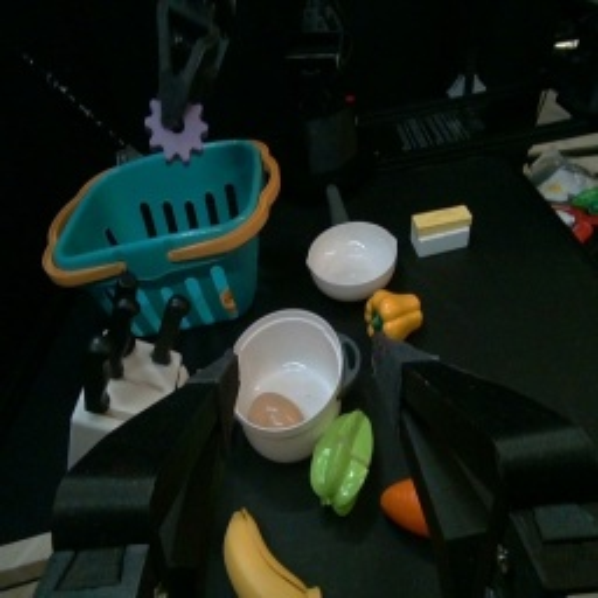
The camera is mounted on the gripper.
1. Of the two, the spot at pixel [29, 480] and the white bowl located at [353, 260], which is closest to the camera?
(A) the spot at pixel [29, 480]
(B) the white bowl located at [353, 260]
A
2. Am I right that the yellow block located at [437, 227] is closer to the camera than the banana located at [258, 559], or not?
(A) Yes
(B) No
B
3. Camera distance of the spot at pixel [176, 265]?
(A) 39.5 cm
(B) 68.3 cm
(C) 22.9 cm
A
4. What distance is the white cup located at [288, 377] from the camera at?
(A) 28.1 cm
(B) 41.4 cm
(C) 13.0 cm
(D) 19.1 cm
B
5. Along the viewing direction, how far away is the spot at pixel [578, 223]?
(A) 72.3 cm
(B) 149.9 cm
A
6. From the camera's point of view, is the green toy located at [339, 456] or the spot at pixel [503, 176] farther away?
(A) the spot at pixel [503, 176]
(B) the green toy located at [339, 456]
A
